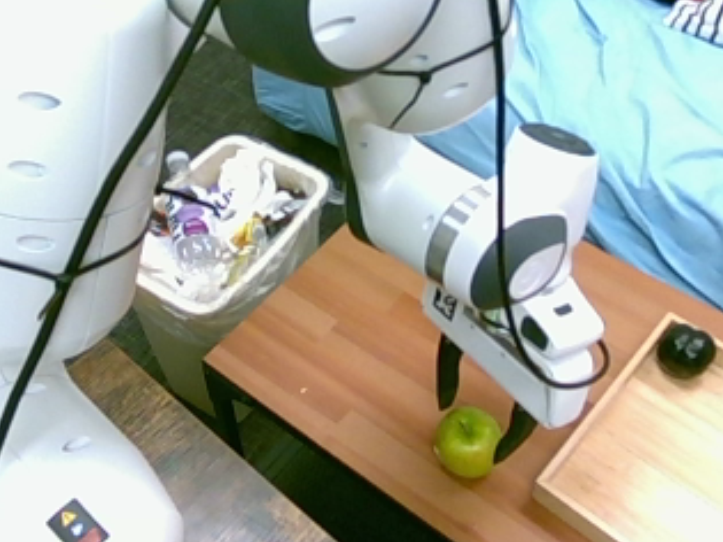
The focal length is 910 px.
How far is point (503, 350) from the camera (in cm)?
86.5
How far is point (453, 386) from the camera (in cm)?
96.3
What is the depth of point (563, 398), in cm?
81.1
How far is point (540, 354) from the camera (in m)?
0.81
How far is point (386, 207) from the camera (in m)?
0.76
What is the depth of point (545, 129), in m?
0.79
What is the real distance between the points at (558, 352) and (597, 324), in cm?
5.2
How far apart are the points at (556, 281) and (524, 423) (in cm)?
15.8
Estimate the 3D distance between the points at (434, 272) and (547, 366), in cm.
15.1
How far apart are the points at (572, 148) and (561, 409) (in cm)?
23.9
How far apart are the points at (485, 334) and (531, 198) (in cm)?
20.0
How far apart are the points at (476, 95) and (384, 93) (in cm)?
5.6
